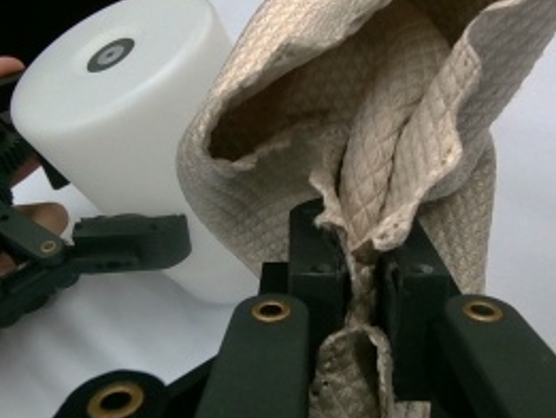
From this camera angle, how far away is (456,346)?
6.4 cm

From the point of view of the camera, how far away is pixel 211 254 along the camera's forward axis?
20.3 centimetres

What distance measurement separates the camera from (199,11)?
16.9 centimetres

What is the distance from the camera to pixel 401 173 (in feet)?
0.270

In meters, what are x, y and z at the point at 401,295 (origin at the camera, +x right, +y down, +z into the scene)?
(0.020, 0.014, 0.074)

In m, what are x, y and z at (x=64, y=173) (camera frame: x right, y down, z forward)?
(-0.078, -0.013, 0.176)

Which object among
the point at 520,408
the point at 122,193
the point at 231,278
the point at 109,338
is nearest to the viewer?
the point at 520,408

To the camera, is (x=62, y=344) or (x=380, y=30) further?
(x=62, y=344)

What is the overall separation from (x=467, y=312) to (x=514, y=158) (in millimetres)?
185

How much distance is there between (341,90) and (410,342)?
0.052 m

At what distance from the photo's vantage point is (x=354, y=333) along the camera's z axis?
81mm

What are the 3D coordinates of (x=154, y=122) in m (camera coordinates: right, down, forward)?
(-0.041, -0.029, 0.158)

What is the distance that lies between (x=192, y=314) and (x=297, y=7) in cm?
18.8

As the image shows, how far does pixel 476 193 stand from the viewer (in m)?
0.110

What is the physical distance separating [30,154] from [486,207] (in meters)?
0.197

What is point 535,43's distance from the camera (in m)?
0.074

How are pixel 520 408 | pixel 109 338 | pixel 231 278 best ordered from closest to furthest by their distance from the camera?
pixel 520 408 < pixel 231 278 < pixel 109 338

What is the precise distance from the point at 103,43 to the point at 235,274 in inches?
4.32

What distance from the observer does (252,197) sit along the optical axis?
10.5cm

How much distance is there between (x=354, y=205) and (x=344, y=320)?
0.022 metres

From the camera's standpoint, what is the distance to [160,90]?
0.154 m

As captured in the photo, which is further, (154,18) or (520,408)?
(154,18)

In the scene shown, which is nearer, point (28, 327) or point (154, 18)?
point (154, 18)
